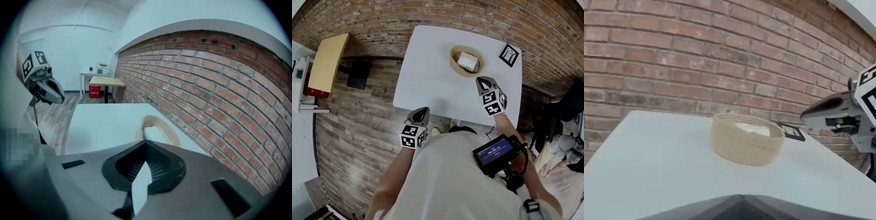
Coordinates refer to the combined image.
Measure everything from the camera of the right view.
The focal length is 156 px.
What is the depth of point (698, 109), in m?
0.65
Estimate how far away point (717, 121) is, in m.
0.41
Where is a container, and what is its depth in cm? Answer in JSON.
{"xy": [745, 143], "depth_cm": 38.3}
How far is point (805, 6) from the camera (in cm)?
63.8
